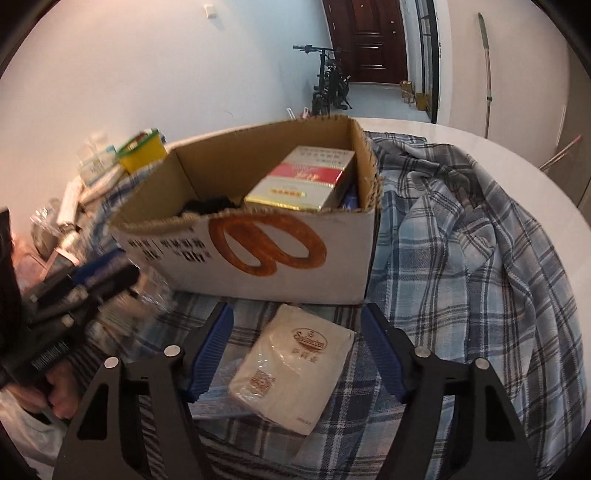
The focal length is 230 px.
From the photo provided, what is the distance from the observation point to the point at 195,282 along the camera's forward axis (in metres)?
0.184

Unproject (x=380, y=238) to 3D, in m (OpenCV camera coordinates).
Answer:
(0.081, -0.008, 0.206)

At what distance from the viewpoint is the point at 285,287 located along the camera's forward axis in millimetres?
157

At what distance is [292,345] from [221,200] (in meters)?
0.166

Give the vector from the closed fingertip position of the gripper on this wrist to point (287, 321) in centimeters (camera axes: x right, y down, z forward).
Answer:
(-0.5, 1.2, 1.3)

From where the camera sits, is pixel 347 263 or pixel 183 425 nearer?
pixel 183 425

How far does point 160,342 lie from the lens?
17.9 centimetres

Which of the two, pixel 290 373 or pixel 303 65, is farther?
pixel 303 65

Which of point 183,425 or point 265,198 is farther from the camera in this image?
point 265,198

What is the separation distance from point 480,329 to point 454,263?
0.191ft

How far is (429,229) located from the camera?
165mm

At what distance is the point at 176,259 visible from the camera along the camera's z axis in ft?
0.517

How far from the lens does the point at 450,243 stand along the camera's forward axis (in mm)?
159

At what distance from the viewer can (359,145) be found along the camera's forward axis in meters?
0.156

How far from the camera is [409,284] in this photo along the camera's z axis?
147 millimetres

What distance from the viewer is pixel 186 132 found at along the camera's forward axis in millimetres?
881

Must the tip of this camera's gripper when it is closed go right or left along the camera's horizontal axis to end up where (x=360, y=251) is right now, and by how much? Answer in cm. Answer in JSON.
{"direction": "right", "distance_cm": 3.3}

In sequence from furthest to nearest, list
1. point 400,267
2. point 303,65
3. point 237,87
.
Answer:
point 303,65
point 237,87
point 400,267

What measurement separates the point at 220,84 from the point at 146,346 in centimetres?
130.5

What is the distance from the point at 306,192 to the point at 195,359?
0.382 feet

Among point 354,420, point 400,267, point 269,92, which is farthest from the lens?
point 269,92

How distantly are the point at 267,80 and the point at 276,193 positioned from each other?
5.640ft

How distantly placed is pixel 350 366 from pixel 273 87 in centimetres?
187.7

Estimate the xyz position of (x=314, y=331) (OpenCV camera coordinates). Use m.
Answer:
(0.012, 0.053, 0.134)

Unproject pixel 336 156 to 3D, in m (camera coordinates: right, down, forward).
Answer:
(0.034, -0.074, 0.174)

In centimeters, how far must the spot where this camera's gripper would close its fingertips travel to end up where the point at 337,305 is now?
5.4

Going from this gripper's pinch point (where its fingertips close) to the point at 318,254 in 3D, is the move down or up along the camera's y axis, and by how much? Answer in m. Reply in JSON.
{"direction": "up", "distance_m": 0.032}
